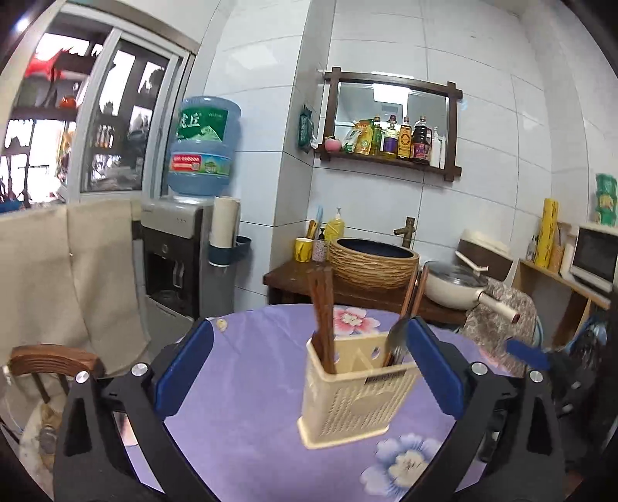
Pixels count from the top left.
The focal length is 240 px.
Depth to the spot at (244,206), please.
About 95 cm.
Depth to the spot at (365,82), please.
About 106 cm.
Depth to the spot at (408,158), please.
About 102 cm.
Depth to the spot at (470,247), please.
About 89 cm.
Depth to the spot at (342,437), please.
About 25 cm.
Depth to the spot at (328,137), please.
About 113 cm.
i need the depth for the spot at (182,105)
About 68 cm.
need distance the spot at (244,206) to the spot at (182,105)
About 50 cm.
